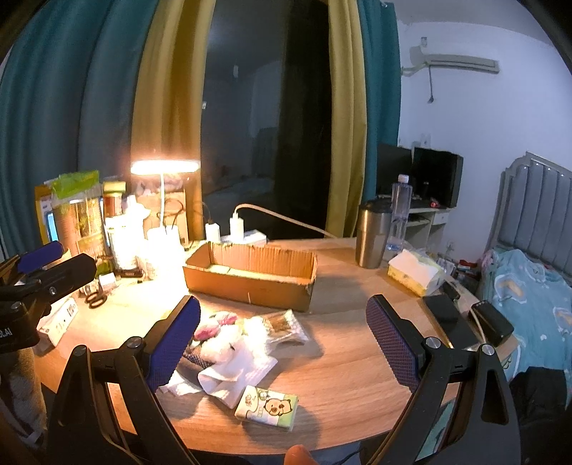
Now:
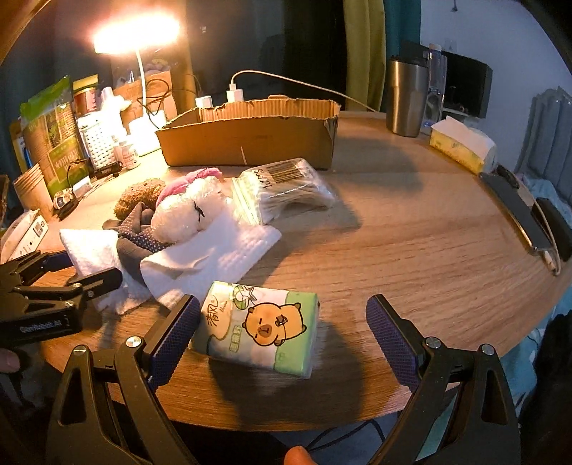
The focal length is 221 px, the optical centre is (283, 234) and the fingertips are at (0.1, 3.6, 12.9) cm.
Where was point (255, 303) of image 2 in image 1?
[269, 398]
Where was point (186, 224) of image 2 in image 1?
[227, 355]
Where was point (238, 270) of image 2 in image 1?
[255, 380]
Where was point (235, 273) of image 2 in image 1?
[254, 382]
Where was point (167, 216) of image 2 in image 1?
[214, 350]
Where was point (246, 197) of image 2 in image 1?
[256, 336]
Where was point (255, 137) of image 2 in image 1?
[258, 289]
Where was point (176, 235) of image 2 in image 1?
[218, 359]
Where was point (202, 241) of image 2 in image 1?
[234, 364]
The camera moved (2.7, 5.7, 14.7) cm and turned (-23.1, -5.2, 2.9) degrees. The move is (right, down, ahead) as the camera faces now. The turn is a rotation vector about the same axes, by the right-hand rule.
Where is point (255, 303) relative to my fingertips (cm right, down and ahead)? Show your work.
Match in image 1: (269, 398)
Lens distortion: large, but it mostly cancels out here
Without the rotation = (269, 398) rotated by (23.1, 5.2, -2.9) degrees = (295, 287)
Disparity in x = 295 - 255 = 40 px
Pixels from centre = 295 - 283 = 12 px
Depth = (focal length * move right - pixels from centre * move ahead) / disparity = (221 * 2.7 - 12 * 14.7) / 40 = (596.7 - 176.4) / 40 = 420.3 / 40 = 10.5 cm
Right of the camera = (x - centre x) * depth / focal length = (255 - 283) * 10.5 / 221 = -1.3 cm
Down from the camera = (y - centre y) * depth / focal length = (303 - 234) * 10.5 / 221 = 3.3 cm
From the fingertips = (right, down, depth) - fingertips = (-1.3, 3.3, 10.5) - (0.1, 3.6, 12.9) = (-1.4, -0.3, -2.4) cm
Between the fingers? yes
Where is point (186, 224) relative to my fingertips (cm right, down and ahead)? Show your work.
Match in image 1: (227, 355)
Lens distortion: large, but it mostly cancels out here
Without the rotation = (227, 355) rotated by (23.1, 5.2, -2.9) degrees = (257, 256)
Disparity in x = 257 - 186 = 71 px
Pixels from centre = 257 - 283 = -26 px
Depth = (focal length * move right - pixels from centre * move ahead) / disparity = (221 * 2.7 - (-26) * 14.7) / 71 = (596.7 - (-382.2)) / 71 = 978.9 / 71 = 13.8 cm
Right of the camera ~ -6.5 cm
Down from the camera ~ -0.6 cm
From the fingertips = (right, down, depth) - fingertips = (-6.5, -0.6, 13.8) - (0.1, 3.6, 12.9) = (-6.6, -4.2, 0.9) cm
Between the fingers? no
